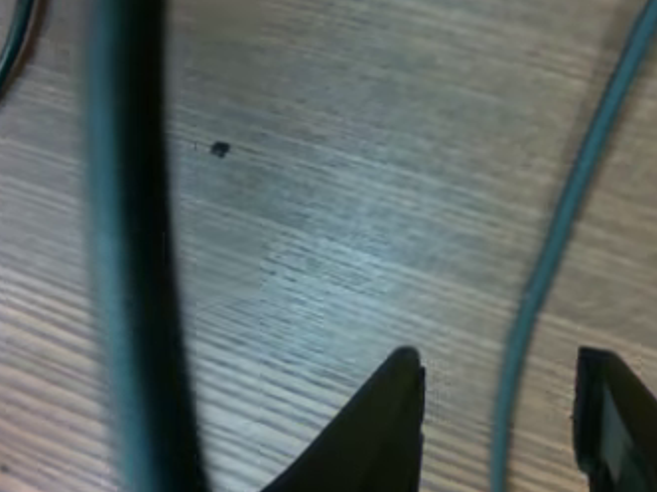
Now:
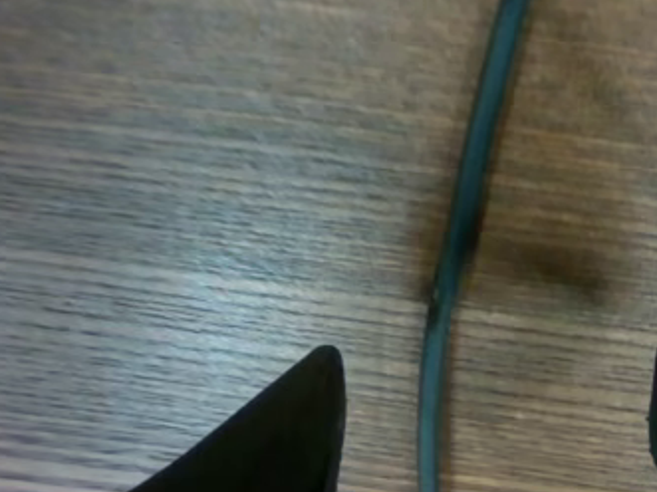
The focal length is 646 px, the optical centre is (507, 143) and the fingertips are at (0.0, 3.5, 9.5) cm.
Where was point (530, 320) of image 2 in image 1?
[588, 328]
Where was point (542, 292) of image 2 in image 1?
[599, 310]
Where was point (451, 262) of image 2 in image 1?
[541, 276]
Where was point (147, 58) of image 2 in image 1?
[358, 109]
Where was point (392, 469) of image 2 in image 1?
[476, 416]
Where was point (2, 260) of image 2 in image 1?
[243, 221]
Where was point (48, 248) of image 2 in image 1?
[273, 218]
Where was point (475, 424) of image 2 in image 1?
[538, 395]
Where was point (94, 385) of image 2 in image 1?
[285, 314]
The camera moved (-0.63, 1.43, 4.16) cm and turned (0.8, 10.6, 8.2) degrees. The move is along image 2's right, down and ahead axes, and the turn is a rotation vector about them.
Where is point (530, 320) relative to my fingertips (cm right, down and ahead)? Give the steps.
In image 1: (588, 328)
Lens distortion: small
With the camera's turn undone = (588, 328) rotated by (-0.8, -10.6, -8.2) degrees = (495, 331)
Shift in x = 495 − 530 = -35 px
Pixels from centre = 495 − 507 = -12 px
Depth = (focal length × move right − pixels from centre × move ahead) / shift = (646 × (-0.63) − (-12) × 4.16) / (-35) = (-406.98 − (-49.92)) / (-35) = -357.06 / (-35) = 10.2 cm
Right of the camera = (x − centre x) × depth / focal length = (530 − 507) × 10.2 / 646 = 0.4 cm
Down from the camera = (y − centre y) × depth / focal length = (320 − 143) × 10.2 / 646 = 2.8 cm
Offset = (right, down, depth) − fingertips = (0.4, 2.8, 10.2) − (0.0, 3.5, 9.5) = (0.4, -0.7, 0.7) cm
Would the fingertips close on that exact spot? maybe
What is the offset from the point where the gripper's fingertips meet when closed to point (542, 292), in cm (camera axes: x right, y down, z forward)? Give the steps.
In image 1: (599, 310)
Lens distortion: small
With the camera's turn undone = (599, 310) rotated by (-0.8, -10.6, -8.2) degrees = (503, 311)
Shift in x = 503 − 542 = -39 px
Pixels from centre = 503 − 507 = -4 px
Depth = (focal length × move right − pixels from centre × move ahead) / shift = (646 × (-0.63) − (-4) × 4.16) / (-39) = (-406.98 − (-16.64)) / (-39) = -390.34 / (-39) = 10.0 cm
Right of the camera = (x − centre x) × depth / focal length = (542 − 507) × 10.0 / 646 = 0.5 cm
Down from the camera = (y − centre y) × depth / focal length = (292 − 143) × 10.0 / 646 = 2.3 cm
Offset = (right, down, depth) − fingertips = (0.5, 2.3, 10.0) − (0.0, 3.5, 9.5) = (0.5, -1.2, 0.5) cm
Would the fingertips close on that exact spot? maybe
